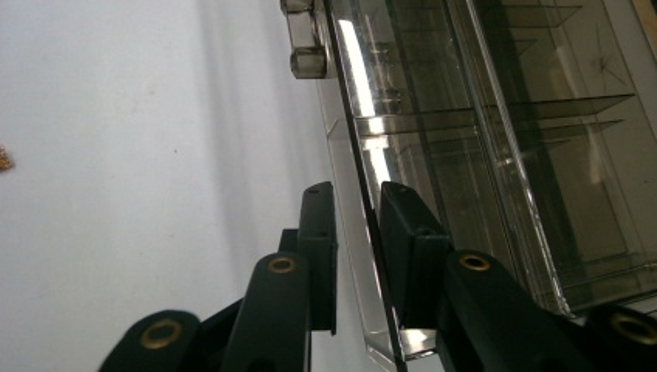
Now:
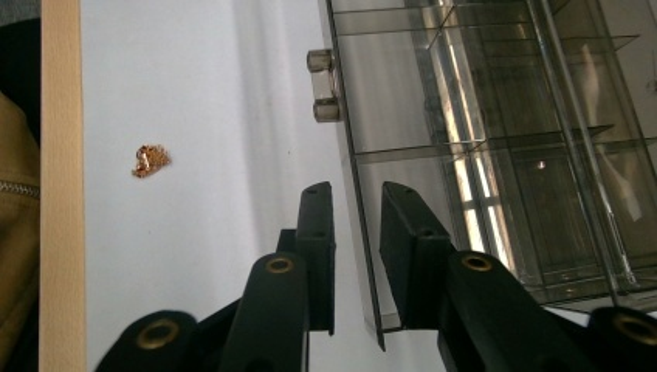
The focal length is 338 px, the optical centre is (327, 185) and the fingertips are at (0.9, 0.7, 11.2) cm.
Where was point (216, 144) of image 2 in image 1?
[78, 143]
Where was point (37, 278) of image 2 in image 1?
out of view
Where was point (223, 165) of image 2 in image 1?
[88, 168]
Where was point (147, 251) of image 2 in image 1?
out of view
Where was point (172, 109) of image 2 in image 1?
[19, 99]
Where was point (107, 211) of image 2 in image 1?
out of view
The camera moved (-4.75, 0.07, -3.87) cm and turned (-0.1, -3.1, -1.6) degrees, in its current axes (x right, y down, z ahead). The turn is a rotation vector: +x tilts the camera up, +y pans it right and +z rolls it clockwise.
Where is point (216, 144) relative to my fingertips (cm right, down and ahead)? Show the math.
In image 1: (78, 143)
Lens distortion: small
Without the rotation = (78, 143) rotated by (0.1, 3.1, 1.6) degrees = (106, 138)
Shift in x = 106 - 216 = -110 px
Pixels from centre = 106 - 327 = -221 px
Depth = (focal length * move right - pixels from centre * move ahead) / shift = (338 * (-4.75) - (-221) * (-3.87)) / (-110) = (-1605.5 - 855.27) / (-110) = -2460.77 / (-110) = 22.4 cm
Right of the camera = (x - centre x) * depth / focal length = (216 - 327) * 22.4 / 338 = -7.4 cm
Down from the camera = (y - centre y) * depth / focal length = (144 - 185) * 22.4 / 338 = -2.7 cm
From the fingertips = (right, down, depth) - fingertips = (-7.4, -2.7, 22.4) - (0.9, 0.7, 11.2) = (-8.3, -3.4, 11.2) cm
Between the fingers? no
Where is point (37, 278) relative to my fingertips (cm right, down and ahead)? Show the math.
In image 1: out of view, so can't triangulate
Estimated depth ≈ 23.9 cm
Right of the camera ≈ -20.7 cm
Down from the camera ≈ 6.6 cm
From the fingertips = (right, down, depth) - fingertips = (-20.7, 6.6, 23.9) - (0.9, 0.7, 11.2) = (-21.6, 5.9, 12.7) cm
Between the fingers? no
